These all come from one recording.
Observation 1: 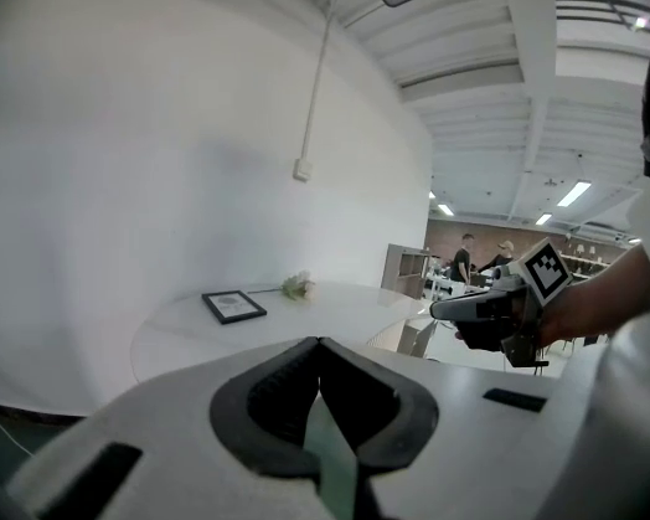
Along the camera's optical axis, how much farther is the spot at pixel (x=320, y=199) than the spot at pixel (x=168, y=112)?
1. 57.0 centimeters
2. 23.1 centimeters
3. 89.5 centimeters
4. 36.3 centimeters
1
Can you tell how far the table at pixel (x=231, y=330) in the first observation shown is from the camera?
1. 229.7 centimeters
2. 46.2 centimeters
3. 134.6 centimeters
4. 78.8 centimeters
2
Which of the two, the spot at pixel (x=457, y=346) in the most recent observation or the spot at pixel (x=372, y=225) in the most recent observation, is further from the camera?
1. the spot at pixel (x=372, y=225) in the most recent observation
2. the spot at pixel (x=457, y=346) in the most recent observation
2
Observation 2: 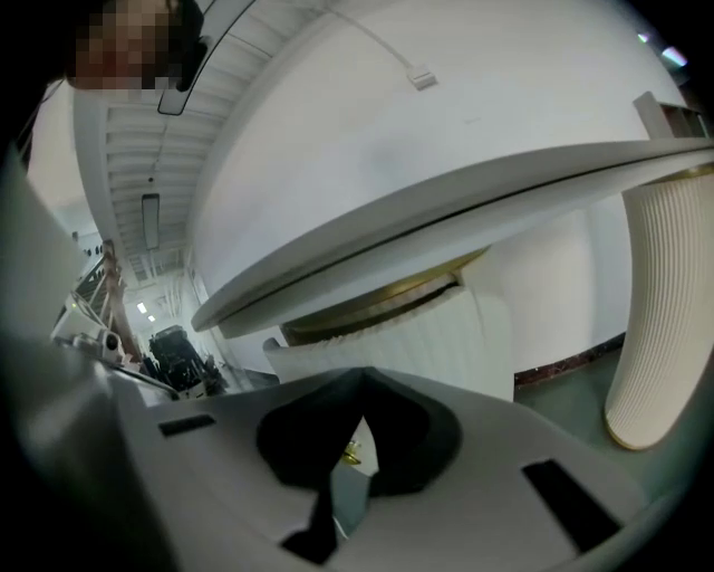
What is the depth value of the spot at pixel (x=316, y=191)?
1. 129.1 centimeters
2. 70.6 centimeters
2
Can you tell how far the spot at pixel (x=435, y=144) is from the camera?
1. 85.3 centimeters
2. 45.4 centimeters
2
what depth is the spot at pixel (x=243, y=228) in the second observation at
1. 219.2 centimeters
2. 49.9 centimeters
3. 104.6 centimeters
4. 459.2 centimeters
3
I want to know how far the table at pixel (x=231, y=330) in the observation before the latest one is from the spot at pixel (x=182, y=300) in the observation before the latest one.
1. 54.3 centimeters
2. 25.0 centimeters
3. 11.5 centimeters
2
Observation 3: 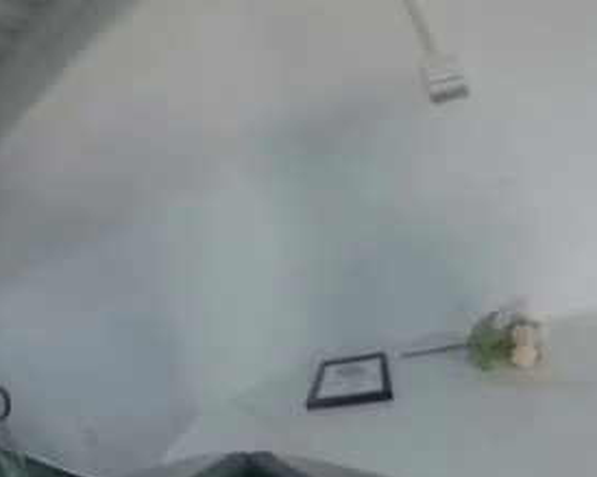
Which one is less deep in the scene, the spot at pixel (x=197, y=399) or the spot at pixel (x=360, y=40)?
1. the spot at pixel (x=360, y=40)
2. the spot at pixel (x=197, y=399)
1
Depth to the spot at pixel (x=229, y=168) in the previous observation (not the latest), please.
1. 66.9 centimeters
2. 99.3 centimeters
2
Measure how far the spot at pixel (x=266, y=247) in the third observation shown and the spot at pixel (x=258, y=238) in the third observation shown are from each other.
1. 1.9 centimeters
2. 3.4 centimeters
2
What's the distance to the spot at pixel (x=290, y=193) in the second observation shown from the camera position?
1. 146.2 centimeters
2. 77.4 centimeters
2
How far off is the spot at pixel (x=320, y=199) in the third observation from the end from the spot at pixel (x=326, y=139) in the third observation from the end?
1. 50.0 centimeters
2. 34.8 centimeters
2
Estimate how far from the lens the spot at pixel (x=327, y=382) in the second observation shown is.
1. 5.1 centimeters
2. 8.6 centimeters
2
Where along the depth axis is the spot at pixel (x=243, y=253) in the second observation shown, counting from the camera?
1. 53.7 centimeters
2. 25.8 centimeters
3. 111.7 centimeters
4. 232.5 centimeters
3
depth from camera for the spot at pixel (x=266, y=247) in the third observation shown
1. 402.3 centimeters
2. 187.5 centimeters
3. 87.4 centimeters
3
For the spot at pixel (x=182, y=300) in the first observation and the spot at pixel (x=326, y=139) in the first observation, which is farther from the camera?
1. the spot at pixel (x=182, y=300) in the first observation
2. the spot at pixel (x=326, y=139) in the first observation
2
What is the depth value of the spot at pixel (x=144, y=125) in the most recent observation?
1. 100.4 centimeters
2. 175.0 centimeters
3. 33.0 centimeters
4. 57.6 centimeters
1
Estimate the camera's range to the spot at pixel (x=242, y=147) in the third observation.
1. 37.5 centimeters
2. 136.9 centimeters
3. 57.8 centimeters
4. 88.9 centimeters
4
